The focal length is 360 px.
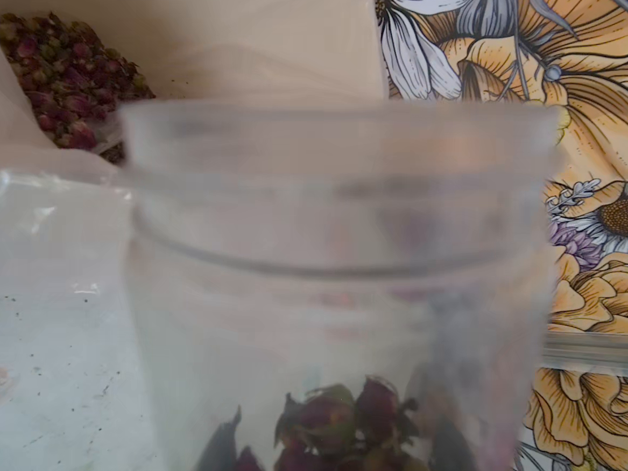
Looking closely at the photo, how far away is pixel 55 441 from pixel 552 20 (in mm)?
548

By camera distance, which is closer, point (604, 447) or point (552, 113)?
point (552, 113)

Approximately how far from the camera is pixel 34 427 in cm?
29.5

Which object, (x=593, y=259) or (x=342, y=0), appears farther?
(x=593, y=259)

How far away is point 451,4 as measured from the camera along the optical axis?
1.181 feet

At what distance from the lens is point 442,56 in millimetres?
399

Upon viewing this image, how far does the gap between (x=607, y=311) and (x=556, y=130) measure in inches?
11.03

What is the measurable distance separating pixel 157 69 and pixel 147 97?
0.086ft

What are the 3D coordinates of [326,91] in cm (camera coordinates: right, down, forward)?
(0.8, -8.1, 21.9)

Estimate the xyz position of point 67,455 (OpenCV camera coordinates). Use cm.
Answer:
(-20.0, 16.6, 30.5)

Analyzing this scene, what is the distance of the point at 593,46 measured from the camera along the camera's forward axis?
0.32m

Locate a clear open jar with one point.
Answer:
[339, 243]

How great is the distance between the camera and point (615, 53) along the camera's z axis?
314 millimetres

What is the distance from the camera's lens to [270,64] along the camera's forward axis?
0.25 m

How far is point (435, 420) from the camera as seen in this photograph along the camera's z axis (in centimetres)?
16.3

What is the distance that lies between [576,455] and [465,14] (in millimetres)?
522

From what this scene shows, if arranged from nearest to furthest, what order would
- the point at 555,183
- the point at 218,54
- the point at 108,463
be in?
the point at 218,54
the point at 108,463
the point at 555,183

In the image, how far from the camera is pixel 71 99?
0.30m
